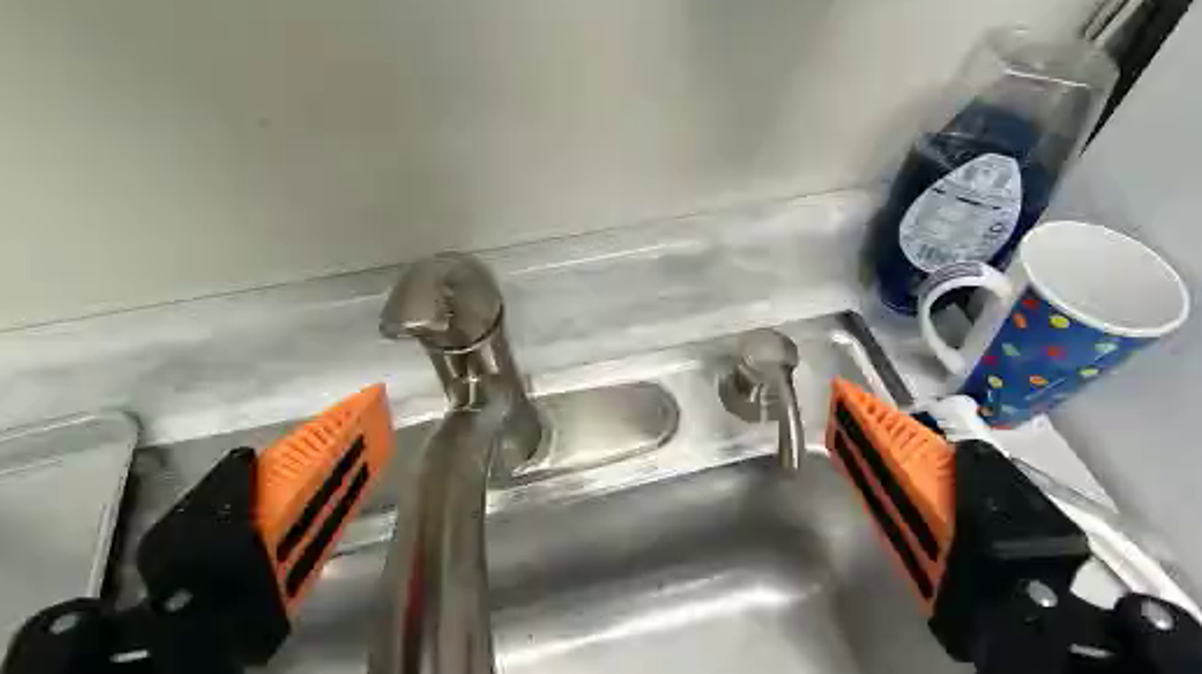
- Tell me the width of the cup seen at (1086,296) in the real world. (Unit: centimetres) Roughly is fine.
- approximately 9 centimetres
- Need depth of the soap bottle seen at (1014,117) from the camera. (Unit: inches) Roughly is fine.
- approximately 12 inches
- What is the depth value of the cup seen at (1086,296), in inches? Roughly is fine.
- approximately 13 inches
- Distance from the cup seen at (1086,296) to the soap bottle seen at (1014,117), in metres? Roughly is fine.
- approximately 0.11 metres
